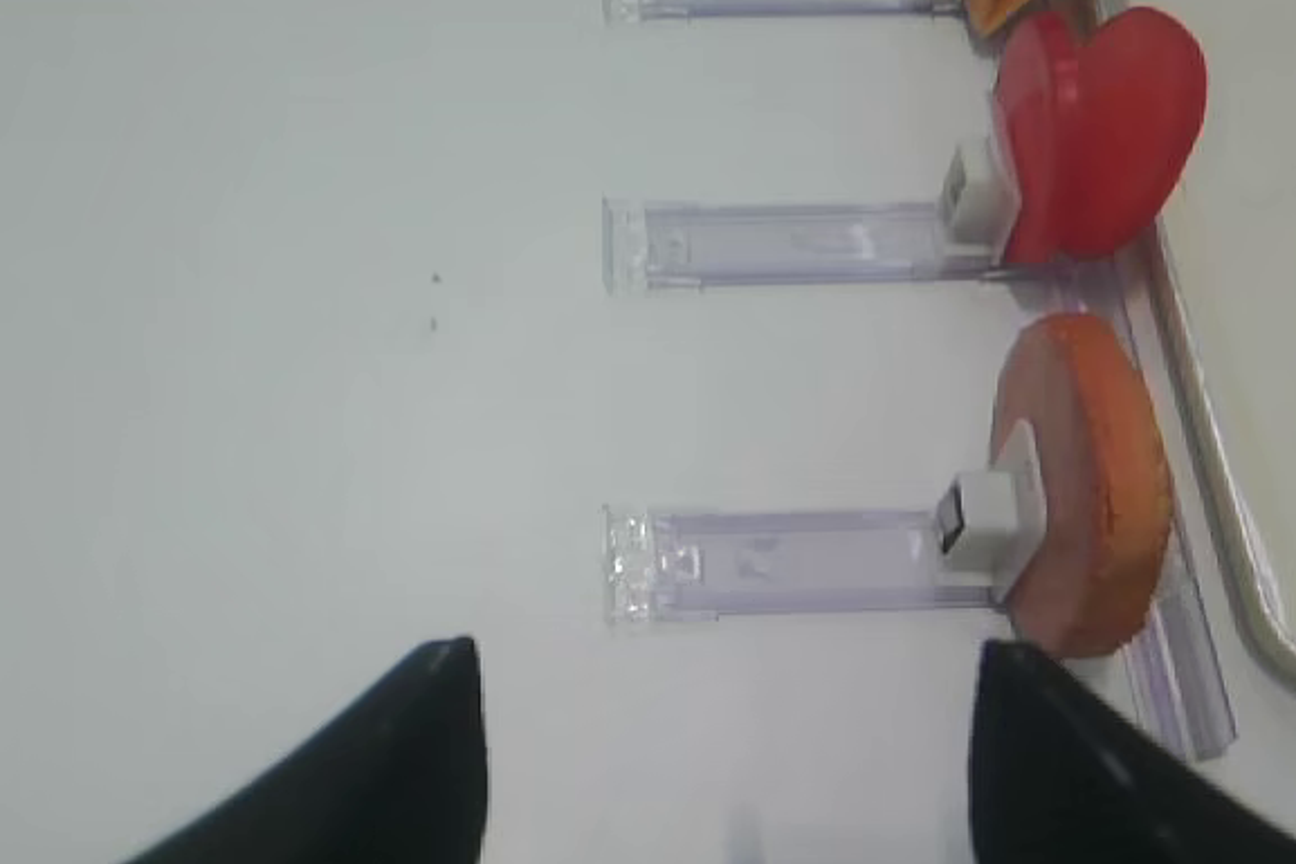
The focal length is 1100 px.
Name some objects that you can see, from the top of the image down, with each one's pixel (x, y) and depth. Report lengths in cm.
1. red heart: [1101, 133]; 35.9 cm
2. clear plastic rail: [648, 245]; 41.9 cm
3. clear plastic rail: [659, 566]; 35.8 cm
4. brown round disc: [1092, 580]; 27.6 cm

